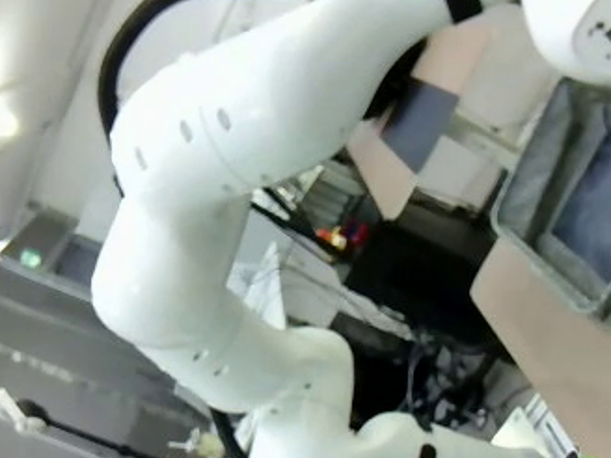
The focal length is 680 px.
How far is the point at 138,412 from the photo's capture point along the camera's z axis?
4.177 metres

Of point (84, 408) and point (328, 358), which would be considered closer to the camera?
point (328, 358)

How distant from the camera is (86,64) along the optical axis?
5.407 meters

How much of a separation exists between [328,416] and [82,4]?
15.420 feet

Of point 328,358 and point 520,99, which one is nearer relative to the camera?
point 328,358

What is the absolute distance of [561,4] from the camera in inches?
12.92

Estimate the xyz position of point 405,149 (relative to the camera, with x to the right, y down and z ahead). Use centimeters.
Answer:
(28.5, -23.0, 193.6)

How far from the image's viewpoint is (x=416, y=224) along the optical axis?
193.9 cm

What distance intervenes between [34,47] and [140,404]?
2.442m

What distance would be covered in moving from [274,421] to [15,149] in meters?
4.575

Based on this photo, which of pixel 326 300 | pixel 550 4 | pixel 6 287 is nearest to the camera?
pixel 550 4

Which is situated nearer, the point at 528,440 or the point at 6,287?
the point at 528,440

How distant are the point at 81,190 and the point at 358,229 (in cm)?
438.3

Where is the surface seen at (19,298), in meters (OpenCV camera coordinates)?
(-2.076, 0.472, 4.617)

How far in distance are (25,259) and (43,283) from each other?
302 mm

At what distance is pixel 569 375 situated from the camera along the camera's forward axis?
67.9cm

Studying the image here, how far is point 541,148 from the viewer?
819 millimetres

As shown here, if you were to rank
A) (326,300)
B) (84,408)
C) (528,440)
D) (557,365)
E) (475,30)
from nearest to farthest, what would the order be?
(557,365)
(528,440)
(475,30)
(326,300)
(84,408)

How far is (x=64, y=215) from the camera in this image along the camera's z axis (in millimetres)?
5802

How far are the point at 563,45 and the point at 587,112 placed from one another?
52.1cm

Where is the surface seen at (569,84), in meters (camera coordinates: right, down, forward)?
(0.320, -0.182, 0.780)

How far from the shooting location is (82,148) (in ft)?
18.600

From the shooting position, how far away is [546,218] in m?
0.831
